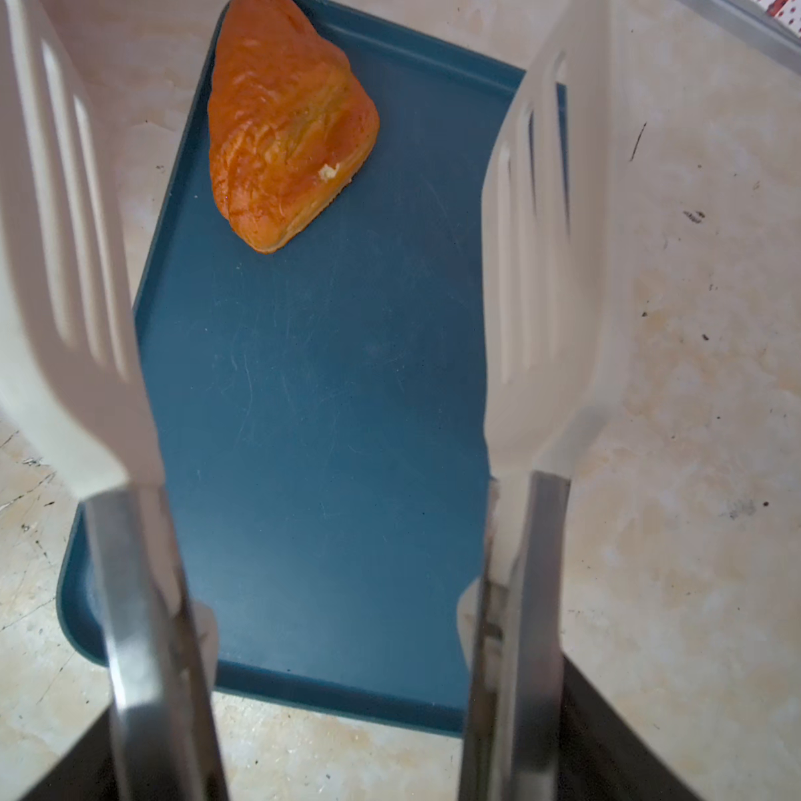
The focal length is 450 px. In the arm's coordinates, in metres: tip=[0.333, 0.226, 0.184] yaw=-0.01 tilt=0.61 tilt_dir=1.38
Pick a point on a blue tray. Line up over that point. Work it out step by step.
Blue tray: at (315, 360)
Going straight down, the gripper lands at: (304, 525)
Gap right in the image ≈ 0.005 m
Gap up in the image ≈ 0.090 m
Image right, in the arm's axes = (cos(yaw), sin(yaw)) = (cos(-0.01), sin(-0.01)) = (1.000, -0.010)
Image up, in the arm's axes = (-sin(yaw), cos(yaw)) = (0.010, 1.000)
Move = gap right × image right + gap up × image up = 0.005 × (1.000, -0.010) + 0.090 × (0.010, 1.000) = (0.006, 0.090) m
Target = tip + move = (0.333, 0.226) + (0.006, 0.090) = (0.339, 0.316) m
Distance to move = √(0.006² + 0.090²) = 0.090 m
Lined up before the move (within 0.02 m)? 0.090 ≥ 0.02, so no
